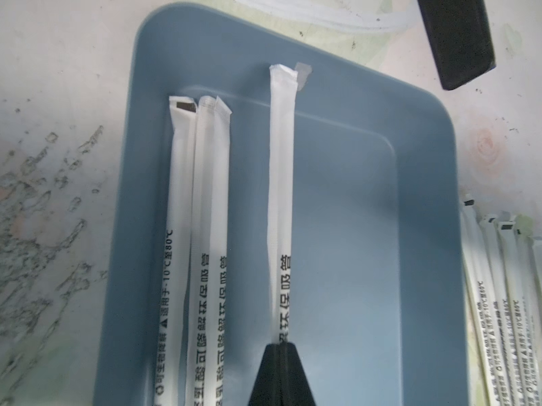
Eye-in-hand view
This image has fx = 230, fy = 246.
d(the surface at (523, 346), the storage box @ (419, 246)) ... 0.162 m
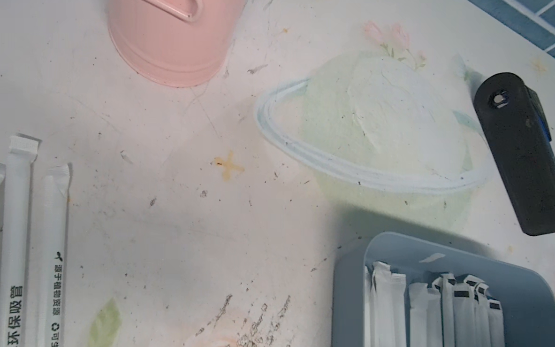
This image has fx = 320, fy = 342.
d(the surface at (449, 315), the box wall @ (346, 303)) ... 0.106 m
